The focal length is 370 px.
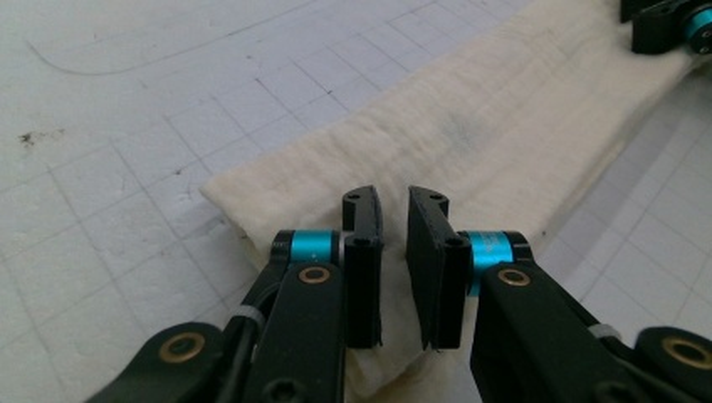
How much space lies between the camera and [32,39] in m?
0.151

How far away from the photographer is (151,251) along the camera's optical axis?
0.356ft

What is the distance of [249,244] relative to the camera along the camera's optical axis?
9.6 centimetres

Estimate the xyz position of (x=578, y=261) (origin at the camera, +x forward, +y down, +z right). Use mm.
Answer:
(124, 20, 76)

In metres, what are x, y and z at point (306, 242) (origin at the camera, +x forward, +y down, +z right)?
(0.080, 0.009, -0.011)

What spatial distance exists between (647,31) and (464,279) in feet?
0.612

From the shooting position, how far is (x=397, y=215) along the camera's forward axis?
0.104 meters

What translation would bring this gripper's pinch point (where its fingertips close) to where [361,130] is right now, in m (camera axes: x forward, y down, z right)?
(0.008, -0.031, -0.008)

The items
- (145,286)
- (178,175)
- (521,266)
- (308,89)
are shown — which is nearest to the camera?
(521,266)

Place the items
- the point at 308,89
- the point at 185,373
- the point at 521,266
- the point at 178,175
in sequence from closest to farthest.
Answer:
the point at 185,373 < the point at 521,266 < the point at 178,175 < the point at 308,89

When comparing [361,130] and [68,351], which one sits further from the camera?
[361,130]

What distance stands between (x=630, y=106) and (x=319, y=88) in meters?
0.143

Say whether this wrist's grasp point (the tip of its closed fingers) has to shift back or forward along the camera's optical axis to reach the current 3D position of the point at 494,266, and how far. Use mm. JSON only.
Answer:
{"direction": "back", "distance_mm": 41}

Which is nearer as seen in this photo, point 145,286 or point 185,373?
point 185,373

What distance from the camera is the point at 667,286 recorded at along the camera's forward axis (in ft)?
0.405

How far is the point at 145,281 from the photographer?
4.07 inches

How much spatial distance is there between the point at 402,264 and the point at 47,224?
0.106 metres

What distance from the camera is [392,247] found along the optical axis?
9.9 cm

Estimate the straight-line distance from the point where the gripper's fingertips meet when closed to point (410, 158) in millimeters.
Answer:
23

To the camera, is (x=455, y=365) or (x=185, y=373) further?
(x=455, y=365)

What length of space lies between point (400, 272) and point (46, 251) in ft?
0.334

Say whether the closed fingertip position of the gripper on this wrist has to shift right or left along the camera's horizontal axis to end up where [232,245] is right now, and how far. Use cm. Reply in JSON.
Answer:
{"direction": "left", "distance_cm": 4.5}

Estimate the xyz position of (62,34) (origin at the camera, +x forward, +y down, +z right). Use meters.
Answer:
(0.155, -0.071, -0.125)

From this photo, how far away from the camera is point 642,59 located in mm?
186

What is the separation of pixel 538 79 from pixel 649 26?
0.062 m

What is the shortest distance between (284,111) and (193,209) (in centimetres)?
5.3

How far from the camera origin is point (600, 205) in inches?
5.41
